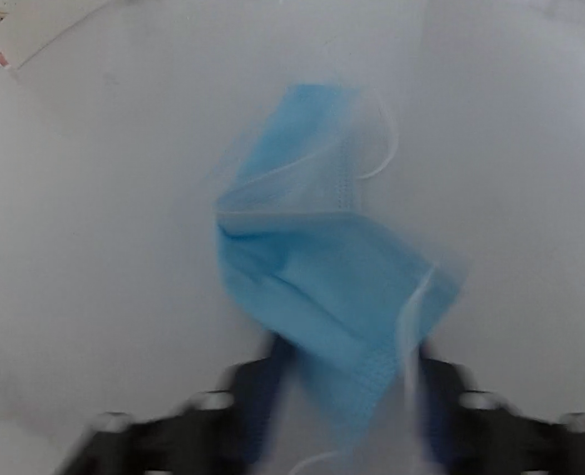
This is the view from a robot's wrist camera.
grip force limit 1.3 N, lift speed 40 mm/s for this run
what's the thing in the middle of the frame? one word Mask
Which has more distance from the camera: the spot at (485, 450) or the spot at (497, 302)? spot at (497, 302)
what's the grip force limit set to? The grip force limit is 1.3 N.
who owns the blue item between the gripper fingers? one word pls Unknown
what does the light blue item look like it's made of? thin non-woven fabric
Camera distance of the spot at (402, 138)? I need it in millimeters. 159
